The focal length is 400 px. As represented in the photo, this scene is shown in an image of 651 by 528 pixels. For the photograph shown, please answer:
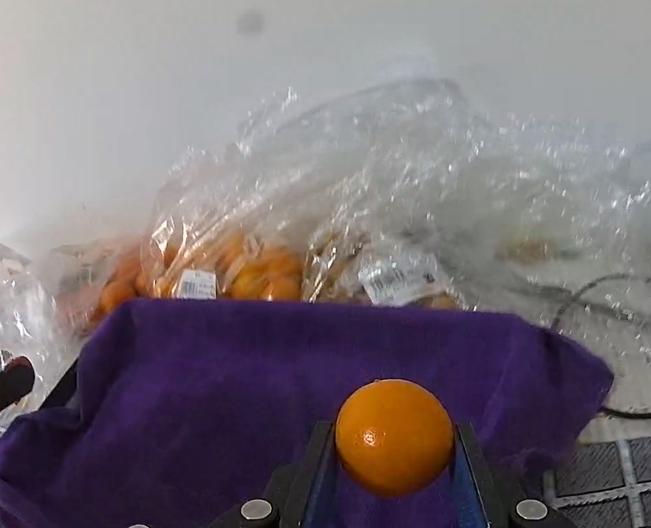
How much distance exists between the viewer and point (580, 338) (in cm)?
21.6

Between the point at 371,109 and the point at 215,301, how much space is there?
0.19 m

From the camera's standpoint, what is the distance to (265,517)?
69 mm

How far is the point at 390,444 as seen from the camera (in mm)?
94

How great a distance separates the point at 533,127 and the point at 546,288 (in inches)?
4.52

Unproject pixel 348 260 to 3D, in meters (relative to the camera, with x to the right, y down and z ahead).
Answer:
(0.017, -0.002, 0.288)

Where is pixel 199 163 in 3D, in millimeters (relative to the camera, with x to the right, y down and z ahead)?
(-115, -92, 344)

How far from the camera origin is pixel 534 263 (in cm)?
27.1

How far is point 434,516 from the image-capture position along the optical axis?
0.15 m

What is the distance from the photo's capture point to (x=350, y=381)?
0.24 m

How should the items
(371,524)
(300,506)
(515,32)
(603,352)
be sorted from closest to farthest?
(300,506)
(371,524)
(603,352)
(515,32)

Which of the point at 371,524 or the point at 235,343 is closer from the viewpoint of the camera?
the point at 371,524

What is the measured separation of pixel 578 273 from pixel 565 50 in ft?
0.61

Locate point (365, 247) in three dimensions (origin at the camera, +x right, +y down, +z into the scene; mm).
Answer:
(29, -12, 288)

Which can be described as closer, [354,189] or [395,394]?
[395,394]

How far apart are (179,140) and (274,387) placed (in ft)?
0.92

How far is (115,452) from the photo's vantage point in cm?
23.0

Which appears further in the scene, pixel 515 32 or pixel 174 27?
pixel 174 27

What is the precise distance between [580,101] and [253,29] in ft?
0.93

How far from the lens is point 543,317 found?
0.773 feet

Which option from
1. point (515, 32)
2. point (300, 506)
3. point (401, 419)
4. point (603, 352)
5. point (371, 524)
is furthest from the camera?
point (515, 32)

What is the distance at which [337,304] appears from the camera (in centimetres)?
25.5

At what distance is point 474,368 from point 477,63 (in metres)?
0.24
